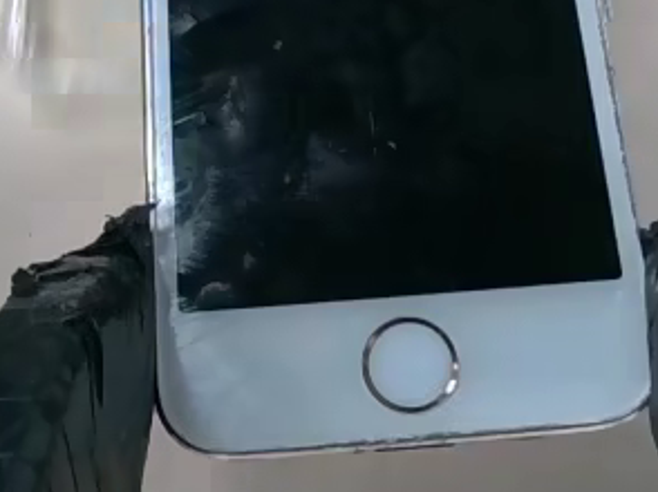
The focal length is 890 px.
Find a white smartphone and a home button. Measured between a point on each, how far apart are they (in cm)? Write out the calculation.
White smartphone: pixel (399, 258), depth ≈ 9.6 cm
Home button: pixel (410, 356), depth ≈ 9.3 cm
Offset across the image ≈ 1.0 cm
Depth offset = 9.6 − 9.3 = 0.3 cm
Total distance = √(offset across the image² + depth offset²) = √(1.0² + 0.3²) = 1.0 cm
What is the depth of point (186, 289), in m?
0.096
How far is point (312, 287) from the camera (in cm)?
9.5
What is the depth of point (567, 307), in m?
0.094
